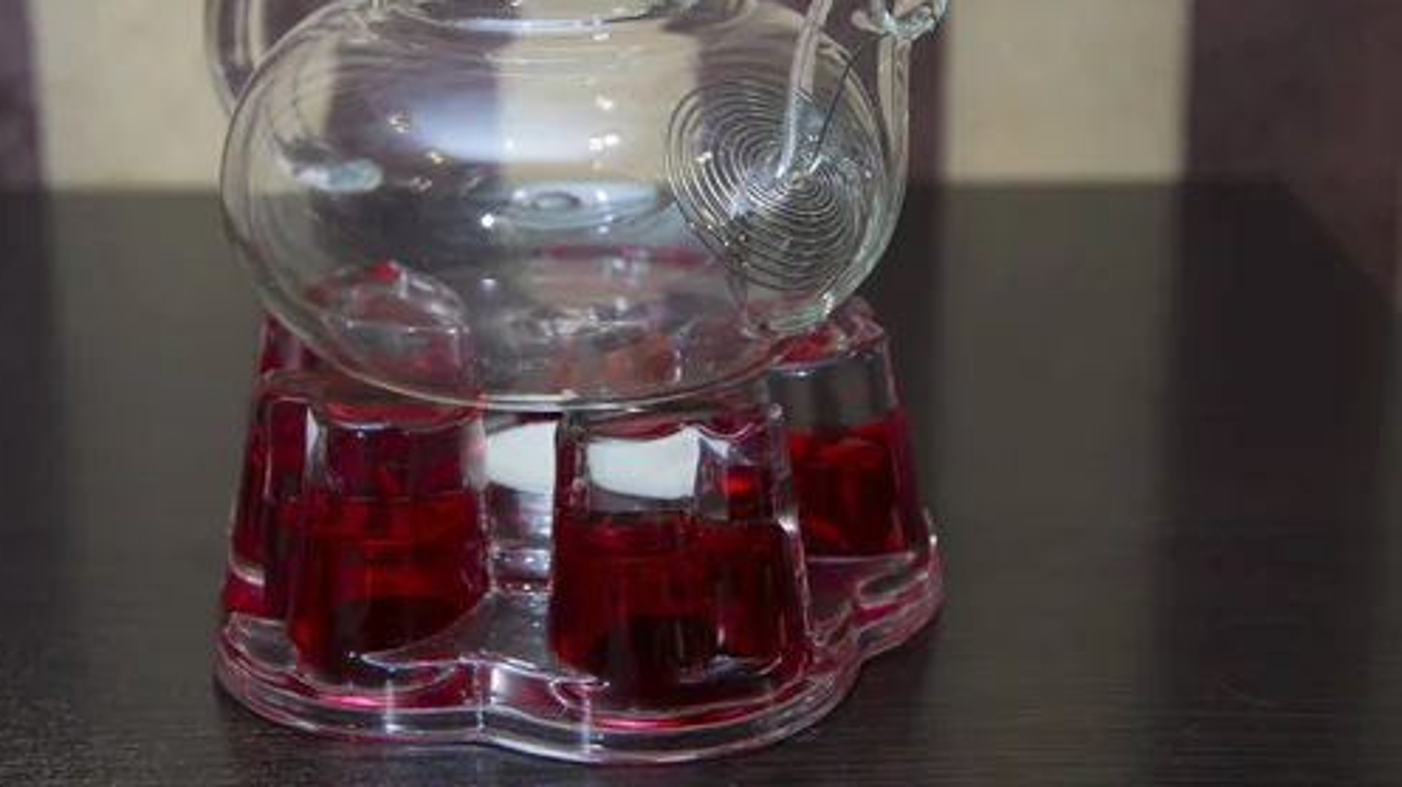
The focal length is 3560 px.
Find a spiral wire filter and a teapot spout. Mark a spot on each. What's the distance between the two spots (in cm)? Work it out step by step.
Spiral wire filter: pixel (754, 187), depth ≈ 63.1 cm
Teapot spout: pixel (811, 142), depth ≈ 63.4 cm
Gap in the image plane ≈ 1.3 cm
Depth gap = 63.4 - 63.1 = 0.3 cm
Distance = sqrt(gap in the image plane^2 + depth gap^2) = sqrt(1.3^2 + 0.3^2) = 1.3 cm
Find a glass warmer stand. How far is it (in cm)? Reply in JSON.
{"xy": [576, 559], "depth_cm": 62.6}
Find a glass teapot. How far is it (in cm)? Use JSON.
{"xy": [557, 117], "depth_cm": 63.3}
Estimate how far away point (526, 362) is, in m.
0.642
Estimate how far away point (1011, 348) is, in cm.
83.8
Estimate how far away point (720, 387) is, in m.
0.650
